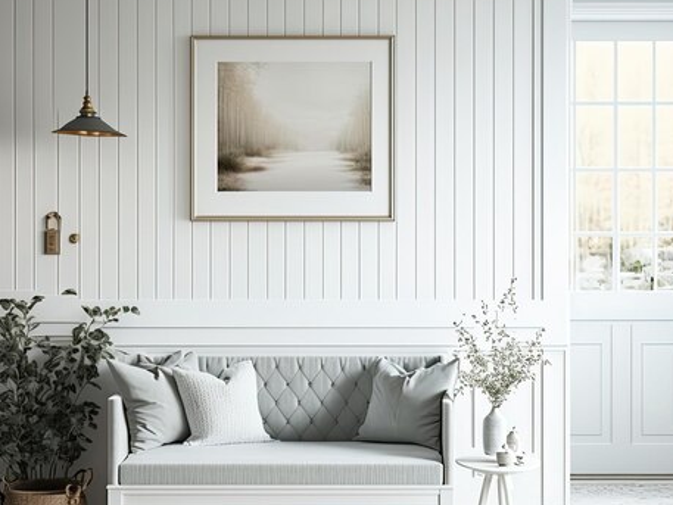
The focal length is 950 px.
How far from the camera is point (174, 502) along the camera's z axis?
3.45m

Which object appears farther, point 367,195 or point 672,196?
point 672,196

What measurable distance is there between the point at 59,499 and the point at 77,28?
1.90m

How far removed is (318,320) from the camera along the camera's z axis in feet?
13.0

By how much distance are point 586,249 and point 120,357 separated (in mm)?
2553

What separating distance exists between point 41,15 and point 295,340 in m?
1.71

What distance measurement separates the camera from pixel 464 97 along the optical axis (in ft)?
12.9

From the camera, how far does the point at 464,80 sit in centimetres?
394

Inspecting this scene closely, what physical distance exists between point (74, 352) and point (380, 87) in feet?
5.41

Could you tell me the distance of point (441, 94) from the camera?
13.0 ft

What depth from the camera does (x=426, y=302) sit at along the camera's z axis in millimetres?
3931

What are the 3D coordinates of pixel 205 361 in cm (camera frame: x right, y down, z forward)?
(-54, 45, 392)

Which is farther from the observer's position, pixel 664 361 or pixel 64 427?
pixel 664 361

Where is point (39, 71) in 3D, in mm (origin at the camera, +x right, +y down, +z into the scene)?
(-1237, -754, 4001)

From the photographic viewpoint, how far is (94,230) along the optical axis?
4.00 metres

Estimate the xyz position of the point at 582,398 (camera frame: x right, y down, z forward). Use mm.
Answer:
(1319, 782, 5015)

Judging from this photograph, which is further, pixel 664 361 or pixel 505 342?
pixel 664 361

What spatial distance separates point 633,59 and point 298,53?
2027 mm

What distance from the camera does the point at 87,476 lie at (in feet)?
12.8

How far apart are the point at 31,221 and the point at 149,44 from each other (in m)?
0.88

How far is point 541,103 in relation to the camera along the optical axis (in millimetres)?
3922
